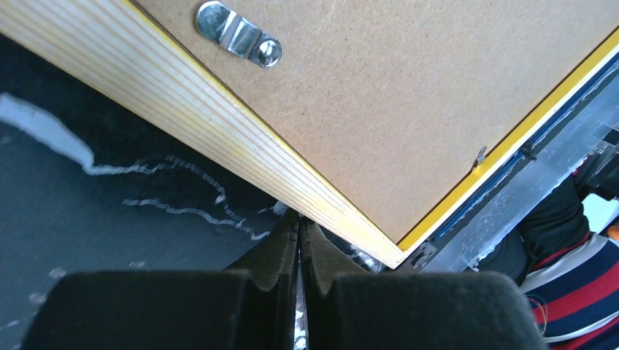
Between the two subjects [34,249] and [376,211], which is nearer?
[34,249]

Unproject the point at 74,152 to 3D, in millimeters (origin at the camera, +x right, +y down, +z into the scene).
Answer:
(-56, -6, 77)

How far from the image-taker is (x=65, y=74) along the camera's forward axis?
66 millimetres

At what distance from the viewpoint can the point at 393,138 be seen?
0.490 ft

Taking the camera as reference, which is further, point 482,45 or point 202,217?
point 482,45

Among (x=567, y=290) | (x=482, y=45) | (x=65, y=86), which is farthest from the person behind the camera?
(x=567, y=290)

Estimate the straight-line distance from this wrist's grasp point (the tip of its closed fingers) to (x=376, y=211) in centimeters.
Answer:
5.7

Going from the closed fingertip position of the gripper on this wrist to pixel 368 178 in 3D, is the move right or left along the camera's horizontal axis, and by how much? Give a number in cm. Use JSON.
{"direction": "right", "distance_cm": 3.5}

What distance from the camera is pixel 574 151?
543mm

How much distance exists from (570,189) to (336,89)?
1.06m

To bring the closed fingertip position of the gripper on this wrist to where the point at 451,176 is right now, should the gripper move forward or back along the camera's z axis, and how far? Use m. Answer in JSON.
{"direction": "forward", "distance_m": 0.068}

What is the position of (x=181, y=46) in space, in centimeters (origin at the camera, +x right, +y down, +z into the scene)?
(-2.9, -3.1, 7.4)

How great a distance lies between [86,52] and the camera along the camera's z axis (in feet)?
0.20

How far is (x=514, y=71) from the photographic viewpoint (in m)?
0.18

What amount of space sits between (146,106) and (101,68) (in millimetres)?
12

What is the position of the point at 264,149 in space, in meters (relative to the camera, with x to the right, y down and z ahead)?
(-0.013, -0.009, 0.104)

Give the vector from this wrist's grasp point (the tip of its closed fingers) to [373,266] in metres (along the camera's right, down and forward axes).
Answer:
(0.054, 0.049, 0.087)

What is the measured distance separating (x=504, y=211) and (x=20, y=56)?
23.53 inches

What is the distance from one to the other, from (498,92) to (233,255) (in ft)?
0.57

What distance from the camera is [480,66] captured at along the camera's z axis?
0.15 metres

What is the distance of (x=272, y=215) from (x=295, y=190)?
24mm

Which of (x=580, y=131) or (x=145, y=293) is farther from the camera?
(x=580, y=131)

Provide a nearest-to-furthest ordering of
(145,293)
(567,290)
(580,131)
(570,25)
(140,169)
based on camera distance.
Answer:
(145,293), (140,169), (570,25), (580,131), (567,290)

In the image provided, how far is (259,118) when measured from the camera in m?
0.10

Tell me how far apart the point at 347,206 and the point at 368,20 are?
0.277 ft

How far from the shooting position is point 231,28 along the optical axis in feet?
0.26

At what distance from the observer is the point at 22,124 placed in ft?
0.22
